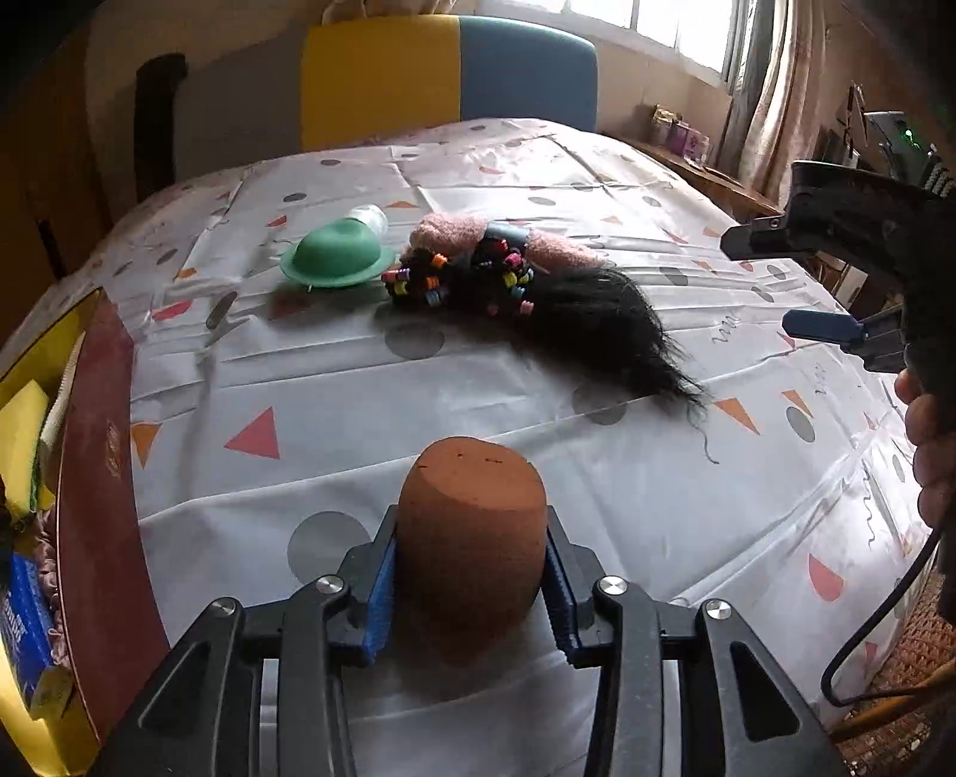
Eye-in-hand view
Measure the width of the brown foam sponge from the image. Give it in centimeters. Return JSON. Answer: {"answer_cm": 3.9}
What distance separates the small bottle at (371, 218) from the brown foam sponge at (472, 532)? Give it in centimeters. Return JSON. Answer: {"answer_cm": 22.3}
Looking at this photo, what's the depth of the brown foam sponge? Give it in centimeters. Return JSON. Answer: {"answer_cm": 8.5}
